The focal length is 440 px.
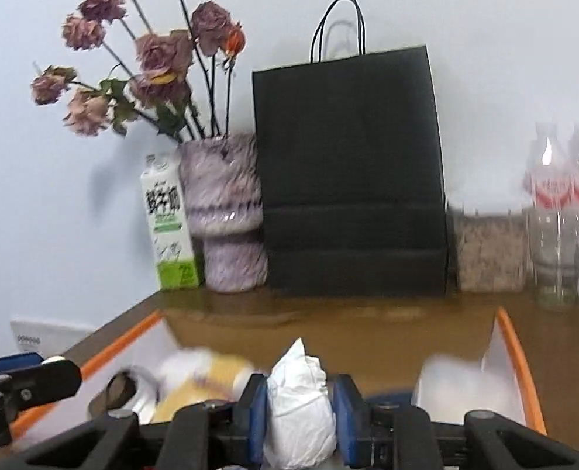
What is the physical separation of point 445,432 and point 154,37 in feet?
1.820

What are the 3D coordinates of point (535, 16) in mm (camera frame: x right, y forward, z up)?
(351, 503, 331)

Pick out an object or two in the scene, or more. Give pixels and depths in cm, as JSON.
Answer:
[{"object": "crumpled white paper wad", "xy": [302, 413], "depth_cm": 11.3}, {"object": "bin", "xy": [520, 363], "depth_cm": 24.0}]

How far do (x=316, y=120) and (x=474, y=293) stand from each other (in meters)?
0.310

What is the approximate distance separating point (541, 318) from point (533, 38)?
0.398m

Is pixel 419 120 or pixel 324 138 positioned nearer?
pixel 419 120

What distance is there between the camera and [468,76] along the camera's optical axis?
56.8cm

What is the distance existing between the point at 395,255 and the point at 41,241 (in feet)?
2.907

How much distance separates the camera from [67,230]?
939 millimetres

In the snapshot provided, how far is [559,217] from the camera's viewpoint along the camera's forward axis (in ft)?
1.598

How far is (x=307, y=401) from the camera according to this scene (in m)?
0.115

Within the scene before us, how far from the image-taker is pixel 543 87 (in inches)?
20.79

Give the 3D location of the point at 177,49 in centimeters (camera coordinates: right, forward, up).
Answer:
(-14.4, 51.6, 24.2)

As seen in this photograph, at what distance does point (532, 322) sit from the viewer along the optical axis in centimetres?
43.2

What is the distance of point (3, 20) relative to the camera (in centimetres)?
86.9

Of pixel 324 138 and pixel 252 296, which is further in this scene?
pixel 252 296

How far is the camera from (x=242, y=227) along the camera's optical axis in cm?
64.0

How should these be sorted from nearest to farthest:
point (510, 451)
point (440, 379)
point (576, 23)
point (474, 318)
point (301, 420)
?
point (510, 451) < point (301, 420) < point (440, 379) < point (474, 318) < point (576, 23)
